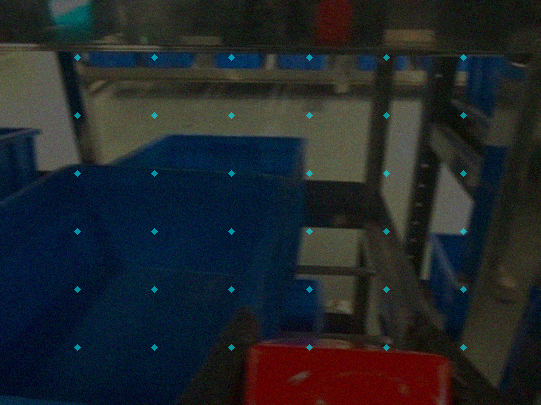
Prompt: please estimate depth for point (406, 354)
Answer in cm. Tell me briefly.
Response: The distance from the camera to point (406, 354) is 7.3 centimeters.

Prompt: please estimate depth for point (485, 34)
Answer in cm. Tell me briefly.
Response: Measured from the camera, point (485, 34) is 23.7 centimeters away.

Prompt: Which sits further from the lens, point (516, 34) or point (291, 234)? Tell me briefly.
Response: Out of point (291, 234) and point (516, 34), the one further from the camera is point (291, 234).

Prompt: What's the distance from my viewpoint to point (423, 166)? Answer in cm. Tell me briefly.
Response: From the viewpoint of this photo, point (423, 166) is 102.1 centimeters away.

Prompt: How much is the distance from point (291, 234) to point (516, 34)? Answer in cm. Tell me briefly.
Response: The 3D distance between point (291, 234) and point (516, 34) comes to 47.1 centimeters.

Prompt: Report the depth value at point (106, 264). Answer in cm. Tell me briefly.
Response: From where the picture was taken, point (106, 264) is about 74.5 centimeters away.

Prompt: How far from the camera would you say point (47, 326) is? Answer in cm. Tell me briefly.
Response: From where the picture was taken, point (47, 326) is about 61.1 centimeters away.

